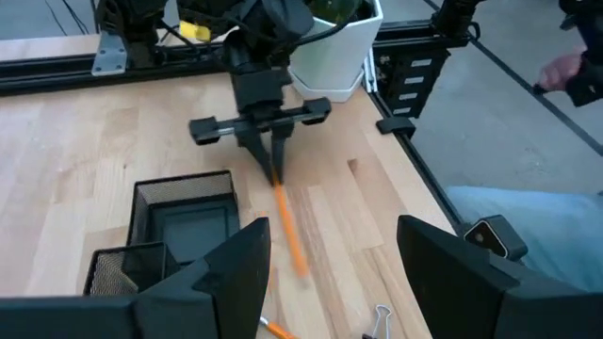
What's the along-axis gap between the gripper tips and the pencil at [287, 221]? Approximately 224 millimetres.
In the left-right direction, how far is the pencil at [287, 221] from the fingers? Left 30 millimetres.
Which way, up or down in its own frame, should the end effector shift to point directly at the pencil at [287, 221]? Down.
